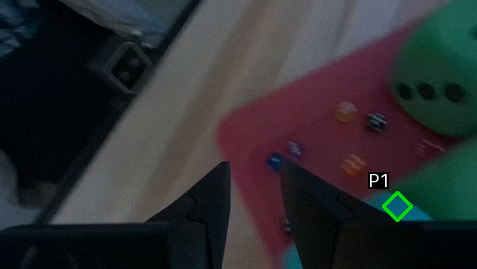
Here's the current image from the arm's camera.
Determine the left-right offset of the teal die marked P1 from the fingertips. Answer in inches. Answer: Right 2.9 inches
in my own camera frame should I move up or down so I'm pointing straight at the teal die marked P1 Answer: Down
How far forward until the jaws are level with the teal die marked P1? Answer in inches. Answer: About 0.3 inches
